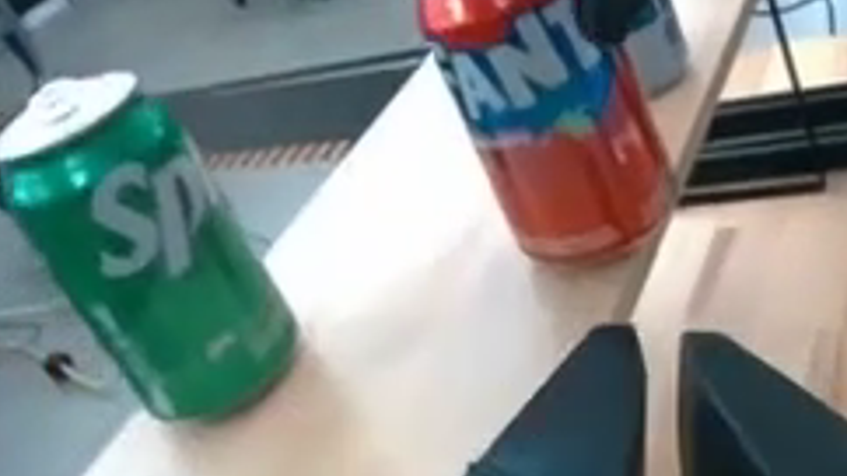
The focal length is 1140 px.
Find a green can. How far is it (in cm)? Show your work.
Position in the image: (113, 201)
Edge pixels: (40, 87), (250, 402)
Size in pixels = sqrt((250 - 40)^2 + (402 - 87)^2) = 379 px
Actual size ≈ 13.5 cm
Depth = focal length * actual size / size in pixels = 1140 * 13.5 / 379 = 40.6 cm
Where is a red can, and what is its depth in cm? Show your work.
Position in the image: (551, 99)
Edge pixels: (468, 124), (621, 55)
Size in pixels = sqrt((621 - 468)^2 + (124 - 55)^2) = 168 px
Actual size ≈ 5.9 cm
Depth = focal length * actual size / size in pixels = 1140 * 5.9 / 168 = 40.0 cm
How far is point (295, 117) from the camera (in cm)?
340.5
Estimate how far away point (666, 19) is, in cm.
51.9
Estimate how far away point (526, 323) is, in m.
0.409
